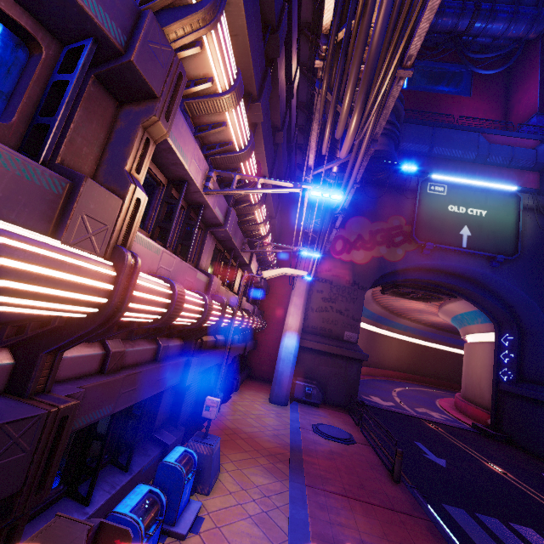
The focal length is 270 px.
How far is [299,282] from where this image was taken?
19.8m

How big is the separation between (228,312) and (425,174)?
24483 mm

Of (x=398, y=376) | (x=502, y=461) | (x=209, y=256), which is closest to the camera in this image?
(x=209, y=256)

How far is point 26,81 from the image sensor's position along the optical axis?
9.49 feet

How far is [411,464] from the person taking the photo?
12.2 meters

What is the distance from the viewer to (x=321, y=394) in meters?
17.7

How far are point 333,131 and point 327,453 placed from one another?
1206 cm

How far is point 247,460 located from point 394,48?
10779 millimetres

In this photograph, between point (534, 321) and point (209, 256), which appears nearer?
point (209, 256)

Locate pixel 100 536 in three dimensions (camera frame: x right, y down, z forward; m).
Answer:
(-1.86, 2.88, 2.96)

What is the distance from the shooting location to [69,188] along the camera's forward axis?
2.83 metres

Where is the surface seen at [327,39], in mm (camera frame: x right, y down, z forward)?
(1175, -4904, 5738)

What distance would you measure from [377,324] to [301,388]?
35.8 meters

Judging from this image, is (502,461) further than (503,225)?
No

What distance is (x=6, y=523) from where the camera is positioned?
268 cm

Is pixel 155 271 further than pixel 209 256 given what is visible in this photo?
No

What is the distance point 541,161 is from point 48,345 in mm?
34896

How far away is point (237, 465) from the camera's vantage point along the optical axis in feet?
27.8

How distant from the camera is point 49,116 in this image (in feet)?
9.82

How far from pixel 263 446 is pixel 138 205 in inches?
394

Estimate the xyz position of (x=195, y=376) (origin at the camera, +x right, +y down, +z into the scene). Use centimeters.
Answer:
(-232, 314, 821)

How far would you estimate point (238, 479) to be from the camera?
771cm

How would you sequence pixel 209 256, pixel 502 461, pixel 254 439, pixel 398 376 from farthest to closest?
pixel 398 376 → pixel 502 461 → pixel 254 439 → pixel 209 256
